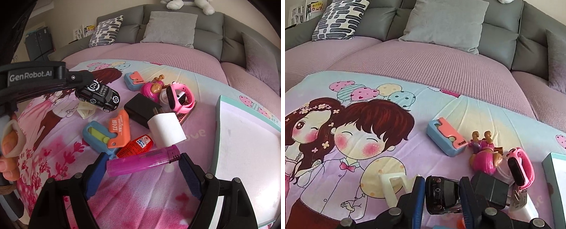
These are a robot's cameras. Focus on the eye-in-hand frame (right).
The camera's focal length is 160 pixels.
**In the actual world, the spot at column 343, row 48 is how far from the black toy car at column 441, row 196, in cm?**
around 81.0 cm

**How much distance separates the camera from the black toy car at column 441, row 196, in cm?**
around 10.7 cm

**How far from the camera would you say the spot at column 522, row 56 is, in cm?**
around 80.0 cm

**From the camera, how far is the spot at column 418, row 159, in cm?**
around 22.5 cm

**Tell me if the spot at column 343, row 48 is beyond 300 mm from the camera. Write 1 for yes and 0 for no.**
1

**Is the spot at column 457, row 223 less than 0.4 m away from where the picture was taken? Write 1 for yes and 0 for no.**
1

